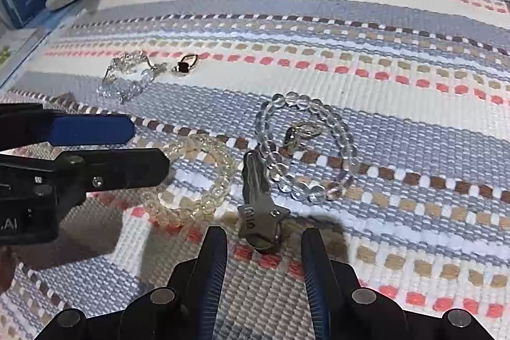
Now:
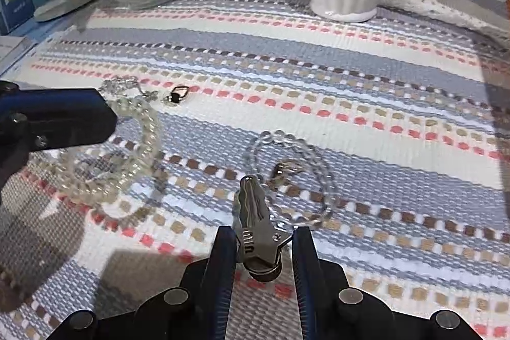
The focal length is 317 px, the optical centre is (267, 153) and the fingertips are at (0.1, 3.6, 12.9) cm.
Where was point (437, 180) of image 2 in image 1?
[470, 139]
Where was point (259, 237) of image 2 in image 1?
[260, 213]
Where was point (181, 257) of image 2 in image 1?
[189, 236]
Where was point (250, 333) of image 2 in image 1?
[262, 317]
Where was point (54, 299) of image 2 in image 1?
[67, 286]
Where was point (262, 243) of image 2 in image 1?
[263, 220]
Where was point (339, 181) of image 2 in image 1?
[360, 143]
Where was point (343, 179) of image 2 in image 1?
[364, 140]
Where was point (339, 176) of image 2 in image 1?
[360, 137]
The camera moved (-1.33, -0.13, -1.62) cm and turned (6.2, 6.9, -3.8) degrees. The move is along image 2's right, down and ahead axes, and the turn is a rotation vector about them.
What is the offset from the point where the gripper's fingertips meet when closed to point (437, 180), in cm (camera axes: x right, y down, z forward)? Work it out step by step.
In image 1: (470, 139)
Lens distortion: too large to triangulate
Depth by eye: about 17.1 cm
Right of the camera: about 10.3 cm
Down from the camera: about 1.7 cm
From the fingertips = (right, down, depth) - fingertips = (10.3, 1.7, 17.1) - (0.1, 3.6, 12.9) = (10.2, -1.9, 4.2) cm
Would closing now pinch that exact spot? no
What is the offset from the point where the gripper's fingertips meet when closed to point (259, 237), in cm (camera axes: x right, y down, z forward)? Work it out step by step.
In image 1: (260, 213)
Lens distortion: small
Without the rotation = (260, 213) rotated by (-6.2, -6.9, 3.8) degrees = (215, 248)
Disparity in x = 215 - 259 = -44 px
Pixels from centre = 215 - 267 = -52 px
Depth = (focal length * move right - pixels from centre * move ahead) / disparity = (317 * (-1.33) - (-52) * (-1.62)) / (-44) = (-421.61 - 84.24) / (-44) = -505.85 / (-44) = 11.5 cm
Right of the camera = (x - centre x) * depth / focal length = (259 - 267) * 11.5 / 317 = -0.3 cm
Down from the camera = (y - centre y) * depth / focal length = (237 - 153) * 11.5 / 317 = 3.0 cm
From the fingertips = (right, down, depth) - fingertips = (-0.3, 3.0, 11.5) - (0.1, 3.6, 12.9) = (-0.4, -0.6, -1.4) cm
Would closing now pinch that exact spot? yes
